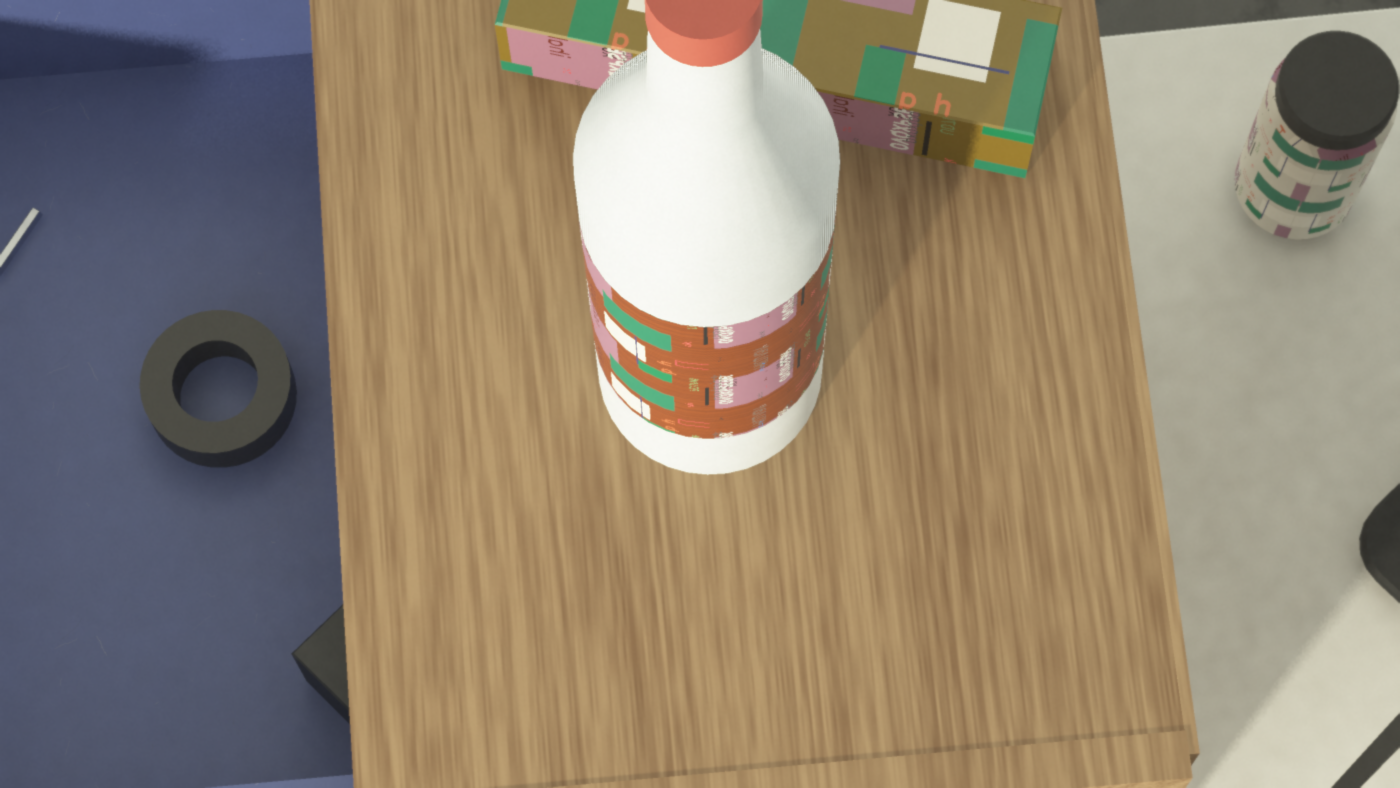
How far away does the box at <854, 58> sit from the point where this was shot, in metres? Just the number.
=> 1.084
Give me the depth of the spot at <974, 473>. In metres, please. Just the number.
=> 1.079
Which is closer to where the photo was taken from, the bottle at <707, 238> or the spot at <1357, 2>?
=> bottle at <707, 238>
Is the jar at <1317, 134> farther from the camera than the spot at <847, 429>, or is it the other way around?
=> jar at <1317, 134>
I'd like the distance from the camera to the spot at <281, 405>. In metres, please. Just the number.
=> 1.191
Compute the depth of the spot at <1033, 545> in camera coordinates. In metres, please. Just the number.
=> 1.071
